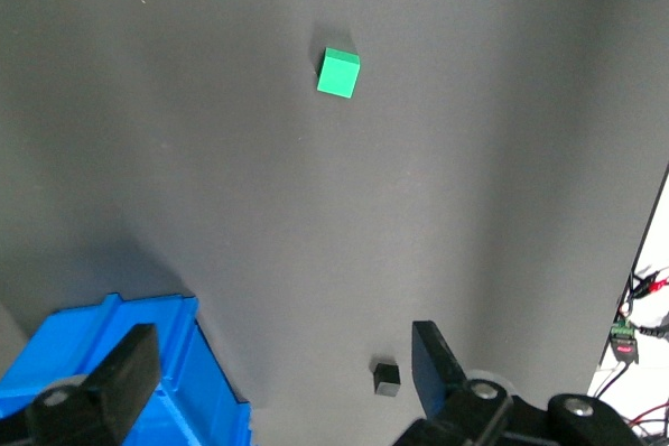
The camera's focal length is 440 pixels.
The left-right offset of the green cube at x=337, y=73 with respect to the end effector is 33 millimeters to the right.
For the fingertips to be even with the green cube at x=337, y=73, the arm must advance 277 millimeters.
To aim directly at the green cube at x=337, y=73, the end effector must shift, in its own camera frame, up.
